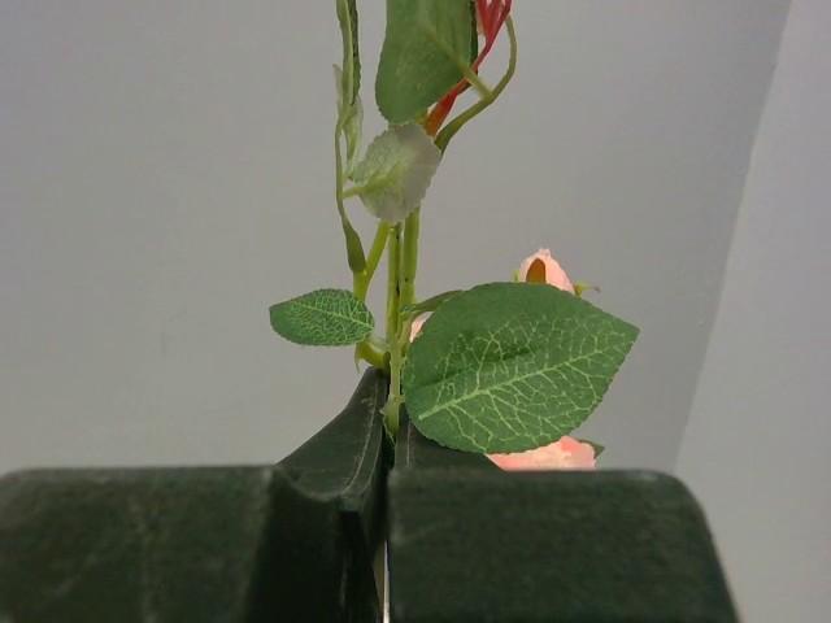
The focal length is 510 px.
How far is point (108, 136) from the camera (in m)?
0.370
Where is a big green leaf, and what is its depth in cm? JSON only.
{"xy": [417, 72], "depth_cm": 10.0}
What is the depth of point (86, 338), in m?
0.417
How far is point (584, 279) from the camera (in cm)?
48.4
